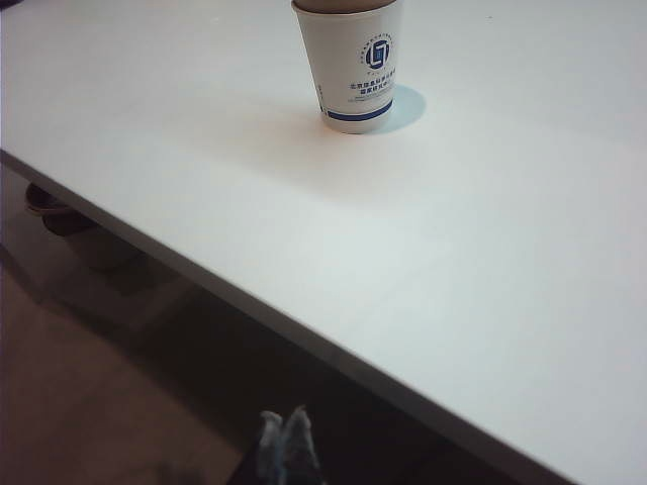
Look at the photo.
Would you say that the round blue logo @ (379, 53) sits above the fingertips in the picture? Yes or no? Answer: yes
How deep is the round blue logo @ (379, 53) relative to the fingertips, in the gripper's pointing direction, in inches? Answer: approx. 10.0 inches
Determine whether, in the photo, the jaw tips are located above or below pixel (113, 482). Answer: above
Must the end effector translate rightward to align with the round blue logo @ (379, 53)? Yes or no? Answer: yes
